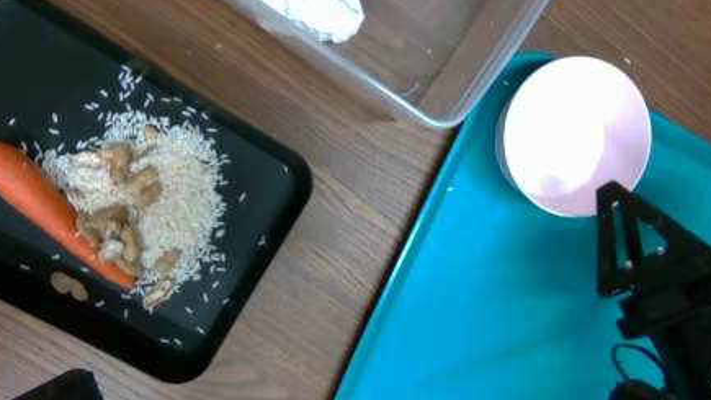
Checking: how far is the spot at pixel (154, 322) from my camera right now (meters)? I'd estimate 0.402 m.
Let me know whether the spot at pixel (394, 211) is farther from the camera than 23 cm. yep
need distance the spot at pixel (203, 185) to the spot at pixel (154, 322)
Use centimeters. approx 11.2 cm
